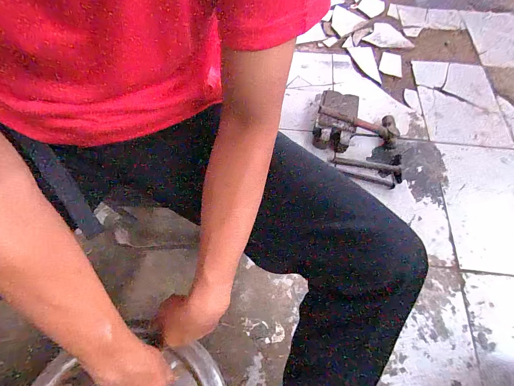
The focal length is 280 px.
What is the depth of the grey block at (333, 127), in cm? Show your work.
Edges: (335, 91), (335, 152)
True span ≈ 19.8 cm
Apparent span = 152 - 91 = 61 px
Depth = focal length * true span / apparent span = 280 * 19.8 / 61 = 90.9 cm
